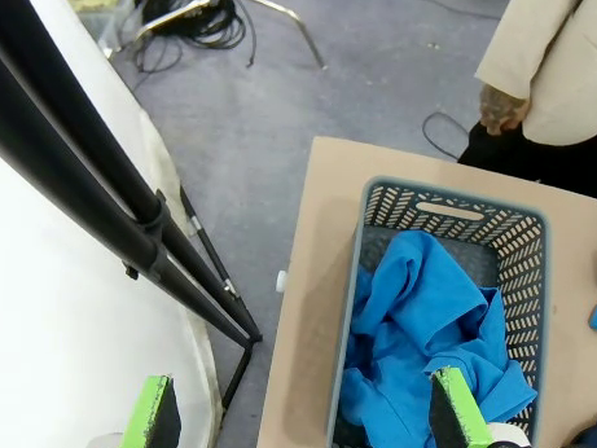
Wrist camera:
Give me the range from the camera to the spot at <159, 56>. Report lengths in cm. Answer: 172.3 centimeters
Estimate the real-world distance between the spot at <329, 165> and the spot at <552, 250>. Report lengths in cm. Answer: 34.3 centimeters
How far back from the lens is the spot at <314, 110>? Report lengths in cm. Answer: 165.1 centimeters
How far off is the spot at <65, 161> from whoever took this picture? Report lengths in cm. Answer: 19.5 centimeters
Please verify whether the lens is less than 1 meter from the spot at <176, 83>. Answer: nope
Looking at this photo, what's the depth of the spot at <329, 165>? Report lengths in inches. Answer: 25.0 inches
